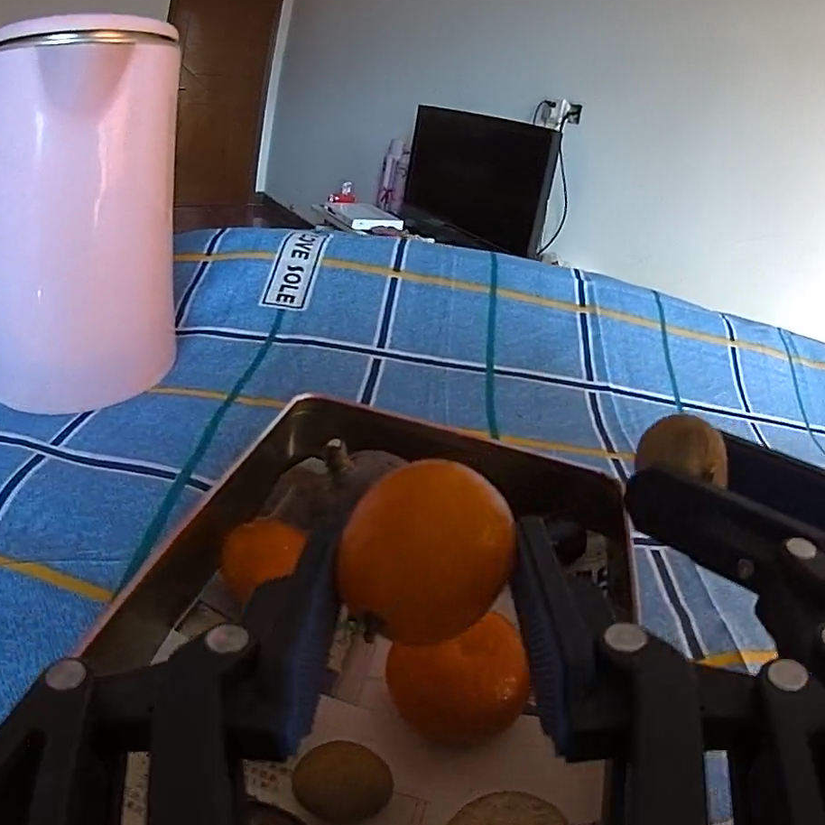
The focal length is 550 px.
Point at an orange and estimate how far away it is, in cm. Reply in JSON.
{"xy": [424, 549], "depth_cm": 9.9}
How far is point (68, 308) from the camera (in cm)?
24.7
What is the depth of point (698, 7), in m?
1.136
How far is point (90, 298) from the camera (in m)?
0.253
